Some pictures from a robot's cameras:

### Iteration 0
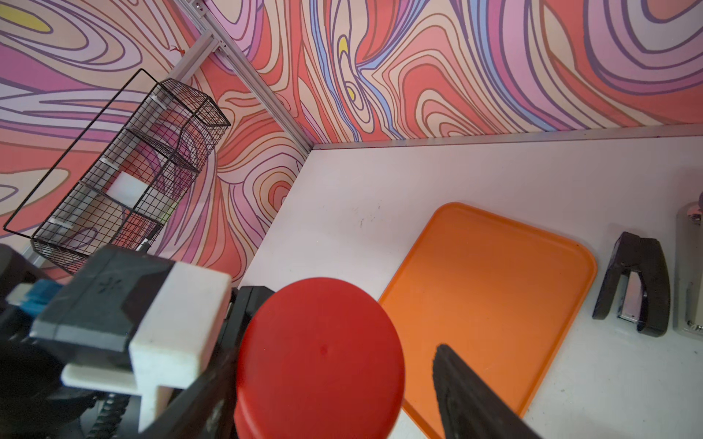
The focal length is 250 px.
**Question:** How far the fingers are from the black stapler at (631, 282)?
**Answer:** 376 mm


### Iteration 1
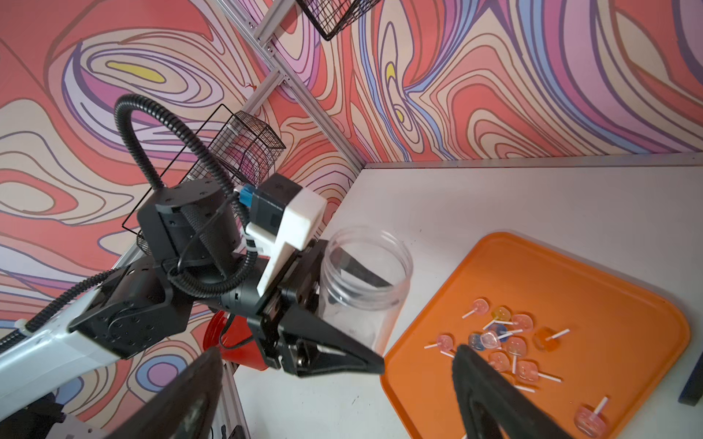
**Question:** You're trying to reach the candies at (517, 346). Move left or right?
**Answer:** Right

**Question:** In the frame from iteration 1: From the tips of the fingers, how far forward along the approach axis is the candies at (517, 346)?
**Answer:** 158 mm

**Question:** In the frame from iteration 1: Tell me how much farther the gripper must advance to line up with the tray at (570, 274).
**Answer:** 203 mm

